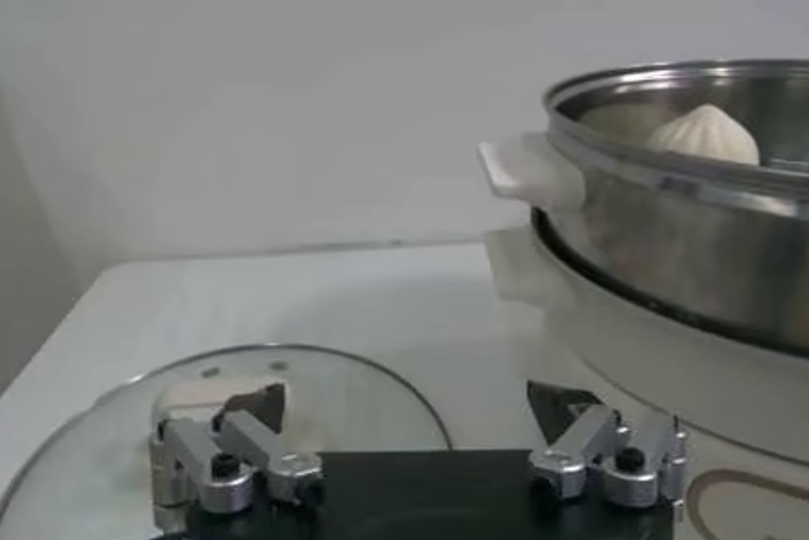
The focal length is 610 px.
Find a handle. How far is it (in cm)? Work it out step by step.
Location: (533, 177)
Edge pixels: (485, 171), (579, 171)
Apparent span = 579 − 485 = 94 px
Real span ≈ 4.9 cm
Distance from the camera = focal length × real span ÷ apparent span = 610 × 4.9 ÷ 94 = 31.8 cm
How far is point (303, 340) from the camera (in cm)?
54.0
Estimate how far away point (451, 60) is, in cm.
62.4
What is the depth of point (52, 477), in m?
0.403
